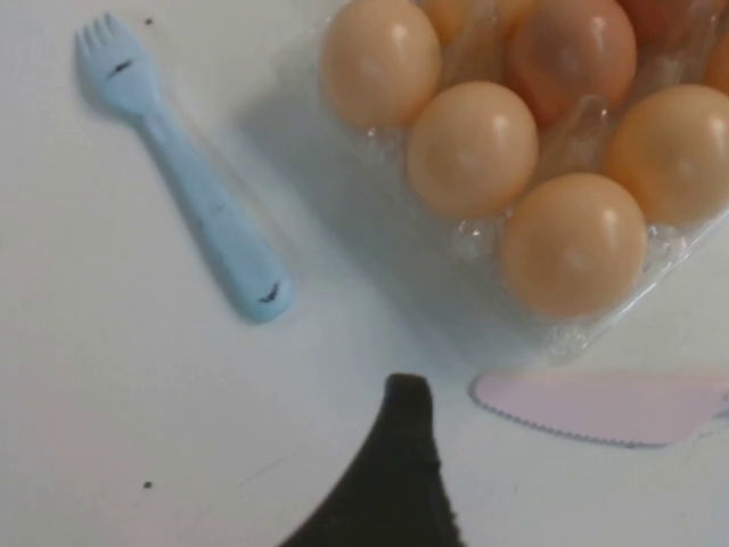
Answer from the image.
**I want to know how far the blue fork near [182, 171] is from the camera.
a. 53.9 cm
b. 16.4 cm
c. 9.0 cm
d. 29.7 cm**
d.

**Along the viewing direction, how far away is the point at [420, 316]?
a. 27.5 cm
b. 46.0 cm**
a.

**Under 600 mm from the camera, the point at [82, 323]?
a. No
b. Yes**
b.

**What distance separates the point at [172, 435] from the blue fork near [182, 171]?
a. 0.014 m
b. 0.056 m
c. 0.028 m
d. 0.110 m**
d.

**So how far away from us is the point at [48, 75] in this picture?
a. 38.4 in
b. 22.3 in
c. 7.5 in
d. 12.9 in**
d.

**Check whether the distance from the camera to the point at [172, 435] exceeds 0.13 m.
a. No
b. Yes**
b.

